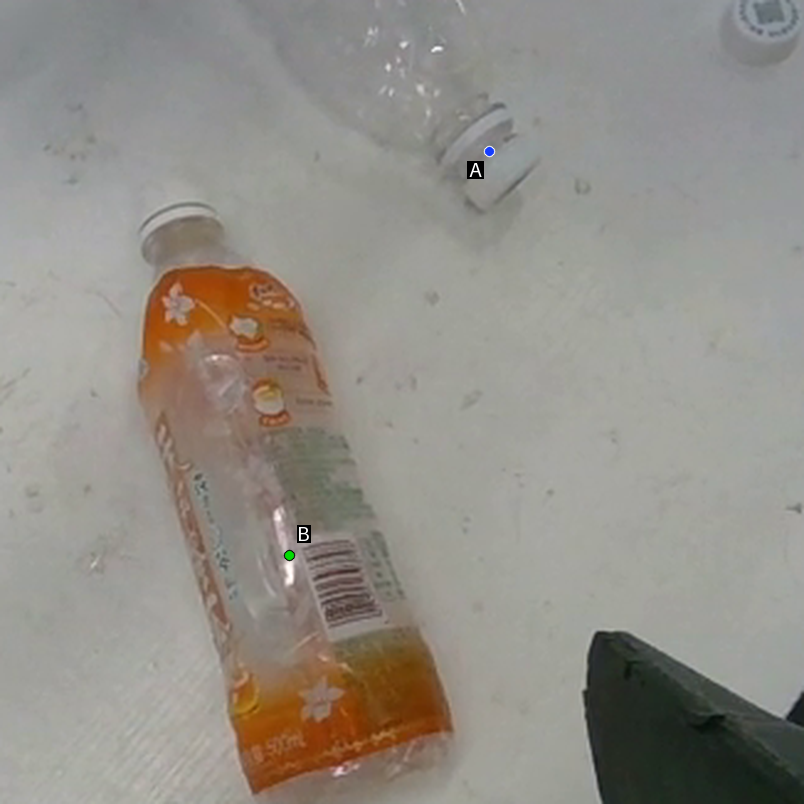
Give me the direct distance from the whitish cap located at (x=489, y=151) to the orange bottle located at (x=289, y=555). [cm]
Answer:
About 19 cm.
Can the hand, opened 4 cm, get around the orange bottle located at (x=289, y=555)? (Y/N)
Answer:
N.
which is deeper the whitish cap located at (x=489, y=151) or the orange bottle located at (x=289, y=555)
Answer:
The whitish cap.
